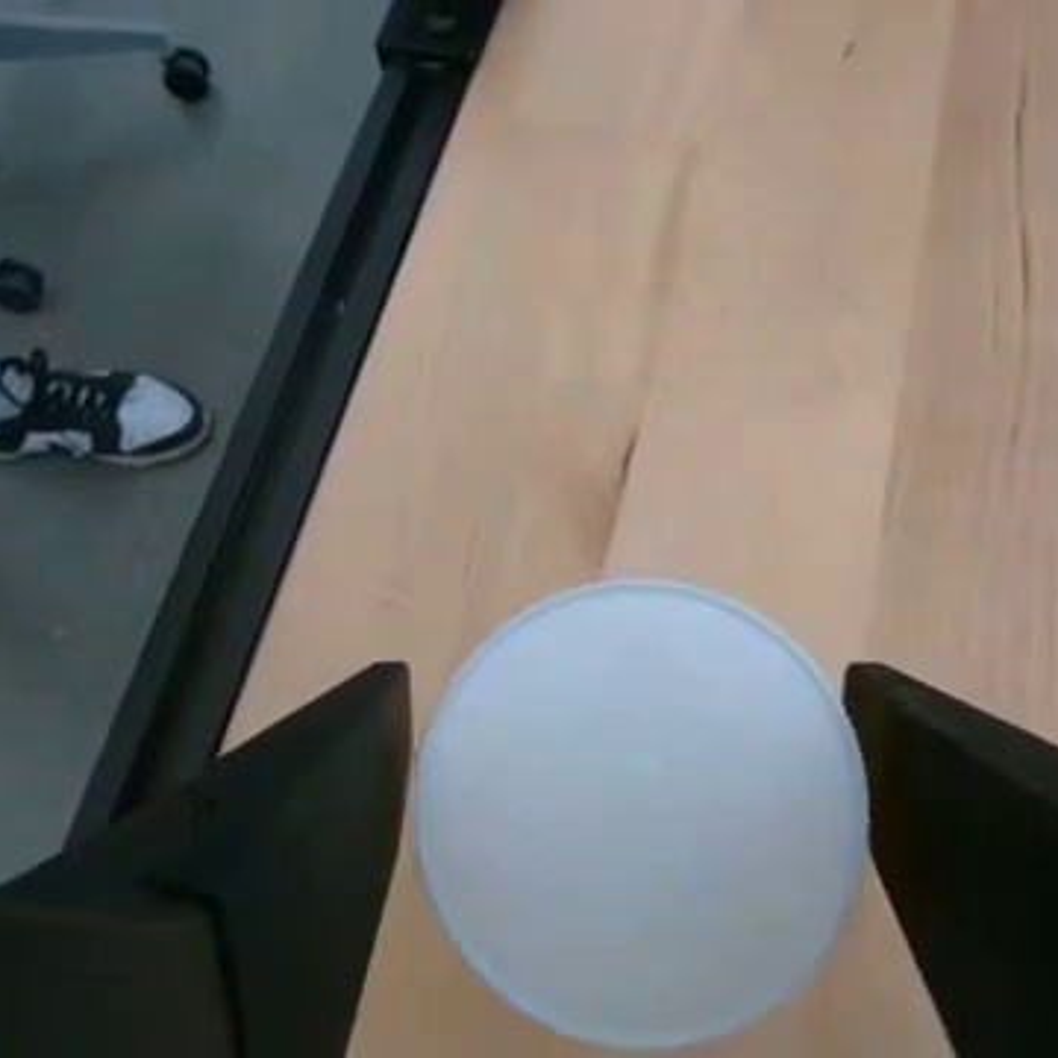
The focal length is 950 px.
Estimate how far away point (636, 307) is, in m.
0.186
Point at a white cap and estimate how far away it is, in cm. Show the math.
Position in the image: (645, 792)
Opposite edges: (418, 814), (865, 814)
Span in the image = 865 - 418 = 447 px
Physical span: about 4.3 cm
Depth = focal length * physical span / span in the image = 950 * 4.3 / 447 = 9.1 cm
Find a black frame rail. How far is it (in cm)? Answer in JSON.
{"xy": [218, 598], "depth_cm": 17.0}
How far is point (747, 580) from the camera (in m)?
0.164
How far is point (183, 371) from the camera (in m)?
1.144
